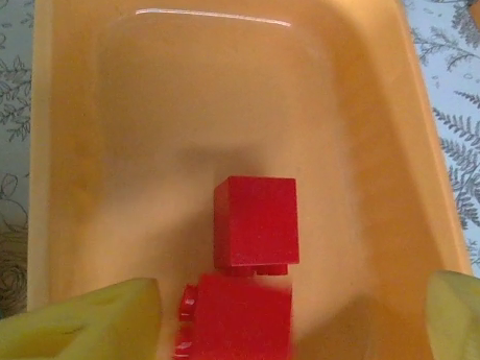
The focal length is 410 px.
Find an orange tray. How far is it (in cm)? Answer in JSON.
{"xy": [215, 44], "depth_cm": 23.1}
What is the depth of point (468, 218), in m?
0.268
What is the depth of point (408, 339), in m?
0.195
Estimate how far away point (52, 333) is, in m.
0.072
